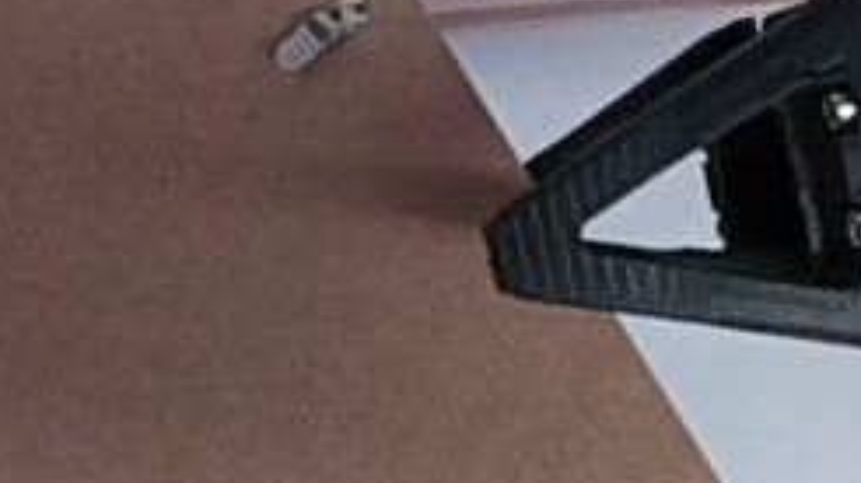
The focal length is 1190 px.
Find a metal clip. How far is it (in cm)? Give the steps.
Pixel: (330, 26)
Edges: (279, 60), (365, 0)
Size in pixels = √((365 − 279)² + (60 − 0)²) = 105 px
Physical size ≈ 2.3 cm
Depth = focal length × physical size / size in pixels = 1190 × 2.3 / 105 = 26.1 cm
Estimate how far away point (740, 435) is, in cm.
52.1
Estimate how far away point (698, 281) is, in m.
0.21
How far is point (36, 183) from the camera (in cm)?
25.9
